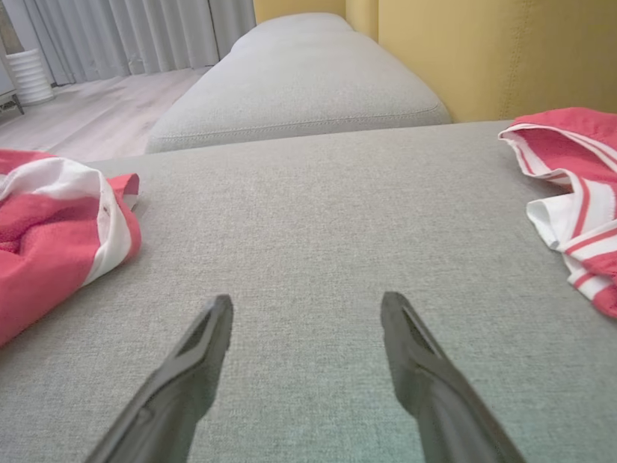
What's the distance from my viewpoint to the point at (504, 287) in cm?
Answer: 19.8
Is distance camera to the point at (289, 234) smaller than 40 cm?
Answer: Yes.
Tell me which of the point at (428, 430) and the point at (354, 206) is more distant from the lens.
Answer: point at (354, 206)
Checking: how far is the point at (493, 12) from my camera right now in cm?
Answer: 56.3
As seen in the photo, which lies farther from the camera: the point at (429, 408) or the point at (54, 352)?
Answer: point at (54, 352)
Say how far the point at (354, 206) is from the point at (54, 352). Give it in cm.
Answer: 20.7
